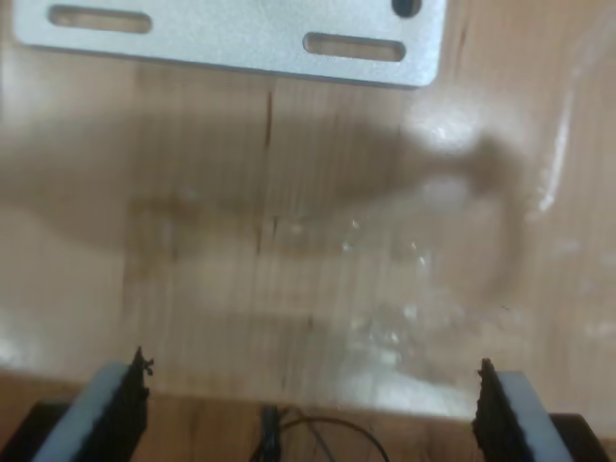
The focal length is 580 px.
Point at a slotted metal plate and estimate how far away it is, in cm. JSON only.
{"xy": [231, 33], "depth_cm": 16.1}
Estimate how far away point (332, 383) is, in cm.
18.5
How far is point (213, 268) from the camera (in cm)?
17.8
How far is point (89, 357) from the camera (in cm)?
18.3
